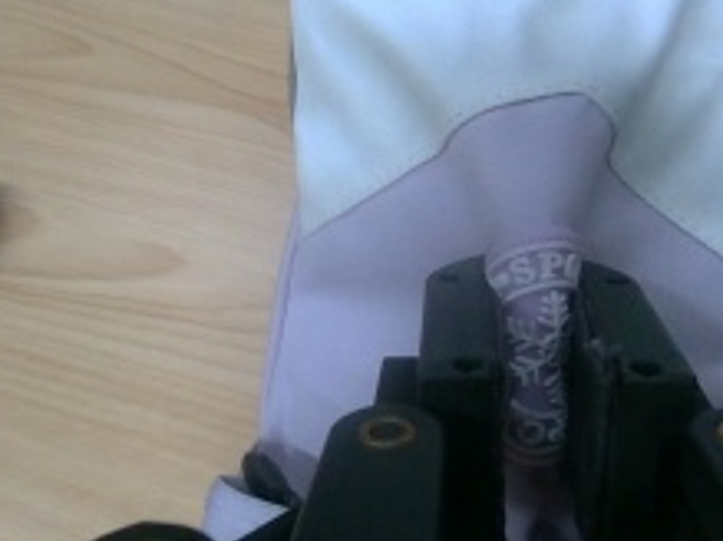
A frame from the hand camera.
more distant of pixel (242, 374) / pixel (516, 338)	pixel (242, 374)
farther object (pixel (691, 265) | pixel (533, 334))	pixel (691, 265)
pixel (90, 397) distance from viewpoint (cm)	19.8
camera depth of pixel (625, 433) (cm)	7.3
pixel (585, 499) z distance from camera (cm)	7.9
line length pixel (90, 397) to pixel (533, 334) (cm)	14.2
